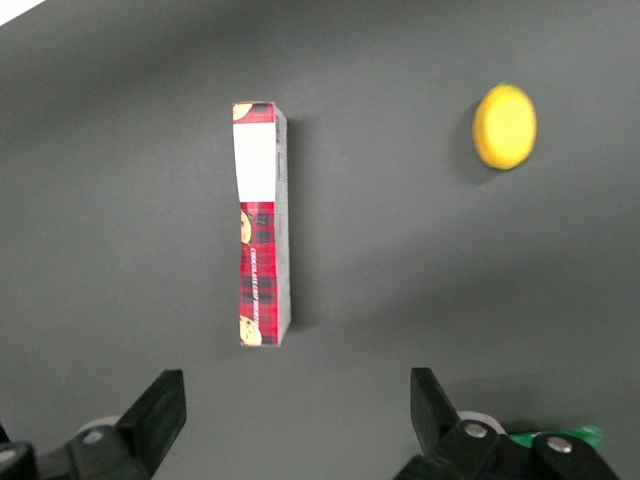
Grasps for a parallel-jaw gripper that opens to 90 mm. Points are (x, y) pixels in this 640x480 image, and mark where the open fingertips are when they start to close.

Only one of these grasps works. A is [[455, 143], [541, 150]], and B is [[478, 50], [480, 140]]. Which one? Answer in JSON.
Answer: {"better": "A", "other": "finger_hits_object"}

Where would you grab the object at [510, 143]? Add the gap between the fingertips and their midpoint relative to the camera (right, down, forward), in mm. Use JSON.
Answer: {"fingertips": [[462, 127], [537, 128]], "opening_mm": 76, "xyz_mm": [185, -123, 405]}

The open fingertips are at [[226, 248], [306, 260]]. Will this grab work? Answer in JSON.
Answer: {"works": true}

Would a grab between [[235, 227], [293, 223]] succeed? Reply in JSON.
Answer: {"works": true}

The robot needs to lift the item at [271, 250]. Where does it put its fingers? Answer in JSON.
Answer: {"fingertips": [[238, 225], [290, 225]]}

